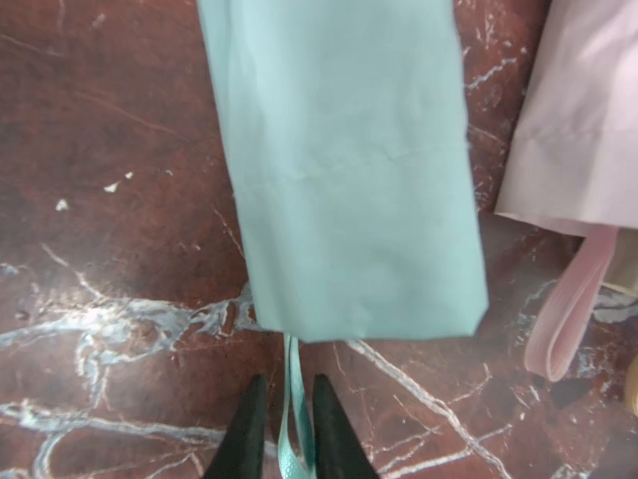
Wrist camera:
depth from camera for the spot at (40, 57)
In centimeters, please. -> The depth is 7.0cm.
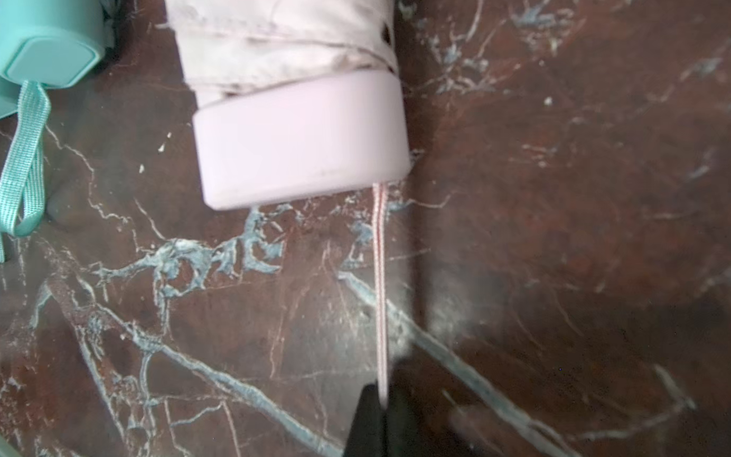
depth from camera for the spot at (121, 430)
In centimeters, please. -> The depth is 17.0cm.
